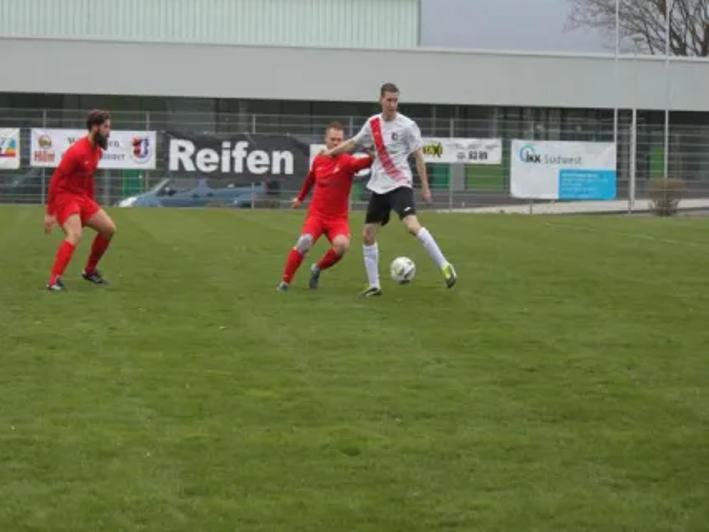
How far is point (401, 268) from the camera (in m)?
15.844
